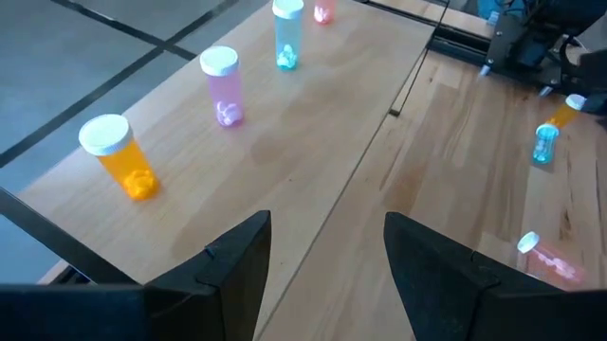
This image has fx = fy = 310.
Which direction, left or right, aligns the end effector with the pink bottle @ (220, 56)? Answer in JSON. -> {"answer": "left"}
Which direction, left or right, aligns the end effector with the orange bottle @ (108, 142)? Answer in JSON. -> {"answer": "left"}
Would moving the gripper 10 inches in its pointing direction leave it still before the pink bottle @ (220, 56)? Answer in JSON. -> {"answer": false}
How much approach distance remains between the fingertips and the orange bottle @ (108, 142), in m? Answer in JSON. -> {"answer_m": 0.066}
